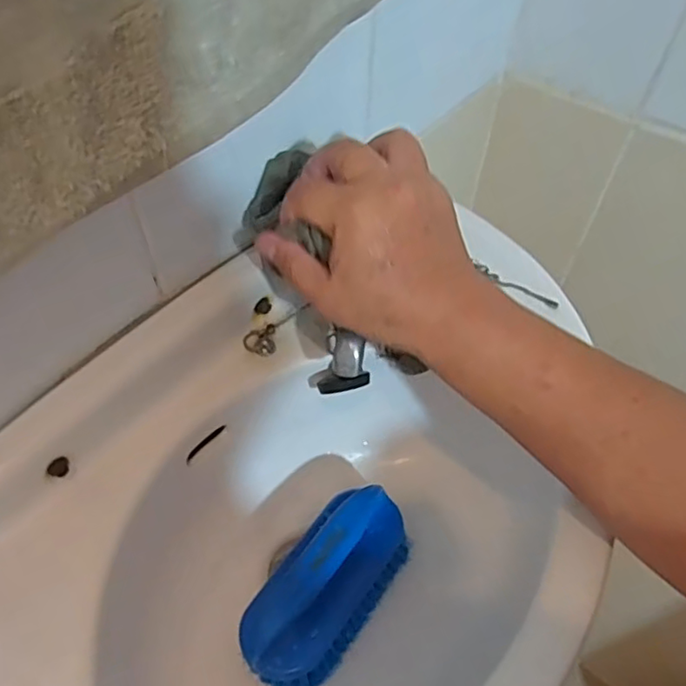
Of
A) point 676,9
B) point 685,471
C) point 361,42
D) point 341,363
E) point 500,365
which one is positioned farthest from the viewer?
point 676,9

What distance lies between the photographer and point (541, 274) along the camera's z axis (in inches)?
17.74

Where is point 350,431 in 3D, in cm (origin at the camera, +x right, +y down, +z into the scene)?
(0.5, 7.2, 47.8)

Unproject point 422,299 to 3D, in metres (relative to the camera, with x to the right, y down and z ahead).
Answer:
(0.040, -0.020, 0.326)

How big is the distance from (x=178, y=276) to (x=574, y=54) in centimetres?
38.9

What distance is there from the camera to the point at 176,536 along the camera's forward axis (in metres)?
0.400

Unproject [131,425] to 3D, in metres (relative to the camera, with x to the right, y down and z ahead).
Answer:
(-0.129, 0.051, 0.357)

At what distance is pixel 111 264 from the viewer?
356 millimetres

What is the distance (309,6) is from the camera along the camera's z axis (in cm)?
29.5

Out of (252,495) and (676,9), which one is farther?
(676,9)

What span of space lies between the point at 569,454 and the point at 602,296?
15.69 inches

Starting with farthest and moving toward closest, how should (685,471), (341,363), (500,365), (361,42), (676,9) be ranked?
(676,9), (361,42), (341,363), (500,365), (685,471)

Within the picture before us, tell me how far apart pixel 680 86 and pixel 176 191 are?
0.410m

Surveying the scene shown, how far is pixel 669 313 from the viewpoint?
2.140ft

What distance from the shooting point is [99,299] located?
351 mm

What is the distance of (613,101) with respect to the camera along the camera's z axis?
1.838 feet

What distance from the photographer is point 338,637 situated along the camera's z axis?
37.6 cm

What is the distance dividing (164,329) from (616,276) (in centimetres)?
47.3

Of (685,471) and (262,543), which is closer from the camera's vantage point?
(685,471)

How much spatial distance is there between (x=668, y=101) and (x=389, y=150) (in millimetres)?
313

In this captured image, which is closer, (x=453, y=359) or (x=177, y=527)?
(x=453, y=359)

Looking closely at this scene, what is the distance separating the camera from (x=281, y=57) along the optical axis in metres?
0.292

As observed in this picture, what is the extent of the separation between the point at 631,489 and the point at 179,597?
0.282m
